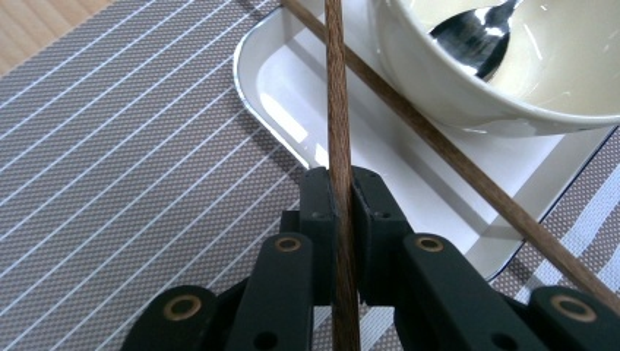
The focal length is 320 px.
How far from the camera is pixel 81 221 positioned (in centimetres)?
14.0

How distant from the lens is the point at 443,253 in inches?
2.64

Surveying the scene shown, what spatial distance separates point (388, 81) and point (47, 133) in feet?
0.52

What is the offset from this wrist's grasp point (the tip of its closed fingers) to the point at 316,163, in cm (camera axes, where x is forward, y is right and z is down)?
(3.9, -0.5, -1.2)

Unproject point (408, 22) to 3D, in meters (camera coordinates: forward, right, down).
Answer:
(0.097, 0.030, -0.047)

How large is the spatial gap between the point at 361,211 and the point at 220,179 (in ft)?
0.28

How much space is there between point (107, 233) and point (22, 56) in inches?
3.86

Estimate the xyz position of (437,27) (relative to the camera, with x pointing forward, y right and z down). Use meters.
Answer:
(0.145, 0.059, -0.068)

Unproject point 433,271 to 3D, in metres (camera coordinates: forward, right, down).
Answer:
(0.062, 0.024, 0.019)

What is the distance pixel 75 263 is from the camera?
0.448 feet

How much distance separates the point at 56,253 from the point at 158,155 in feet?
0.20

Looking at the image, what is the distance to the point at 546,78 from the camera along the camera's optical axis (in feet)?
0.51

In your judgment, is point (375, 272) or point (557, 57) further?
point (557, 57)

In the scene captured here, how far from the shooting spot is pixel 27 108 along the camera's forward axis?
0.487ft

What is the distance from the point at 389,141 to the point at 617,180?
0.405 feet

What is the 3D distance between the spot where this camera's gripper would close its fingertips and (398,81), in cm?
5.5

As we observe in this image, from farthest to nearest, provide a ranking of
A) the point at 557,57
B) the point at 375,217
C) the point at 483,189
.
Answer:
the point at 557,57, the point at 483,189, the point at 375,217

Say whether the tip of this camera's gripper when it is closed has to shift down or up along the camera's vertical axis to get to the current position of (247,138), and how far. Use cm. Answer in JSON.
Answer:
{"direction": "up", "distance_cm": 2.4}

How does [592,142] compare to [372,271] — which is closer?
[372,271]

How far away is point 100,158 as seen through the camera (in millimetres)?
146

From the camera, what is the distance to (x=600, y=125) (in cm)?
9.4

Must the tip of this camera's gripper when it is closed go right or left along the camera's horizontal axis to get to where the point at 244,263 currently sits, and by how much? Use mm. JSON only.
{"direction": "left", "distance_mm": 38}

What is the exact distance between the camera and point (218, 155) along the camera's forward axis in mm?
150

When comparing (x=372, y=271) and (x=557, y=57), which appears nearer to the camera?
(x=372, y=271)

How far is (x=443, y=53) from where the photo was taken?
94mm

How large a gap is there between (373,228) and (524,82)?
0.455 ft

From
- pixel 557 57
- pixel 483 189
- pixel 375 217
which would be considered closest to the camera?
pixel 375 217
